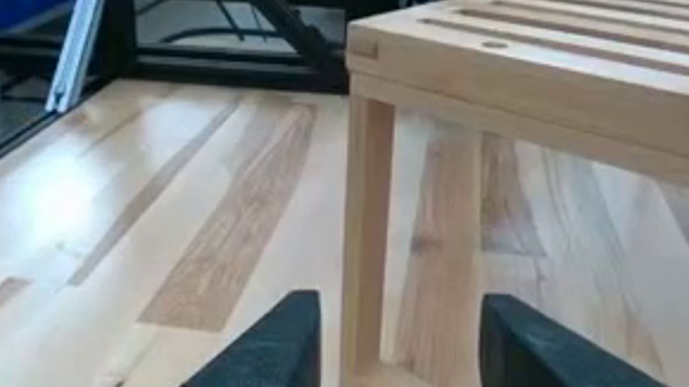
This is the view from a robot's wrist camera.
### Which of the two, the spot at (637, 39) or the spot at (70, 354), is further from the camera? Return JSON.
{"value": "spot at (70, 354)"}

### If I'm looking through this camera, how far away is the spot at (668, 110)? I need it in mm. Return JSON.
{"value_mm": 224}

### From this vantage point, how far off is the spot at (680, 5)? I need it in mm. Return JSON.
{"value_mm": 336}

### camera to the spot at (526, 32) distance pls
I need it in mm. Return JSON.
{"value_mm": 284}

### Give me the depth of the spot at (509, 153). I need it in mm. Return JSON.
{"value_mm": 628}

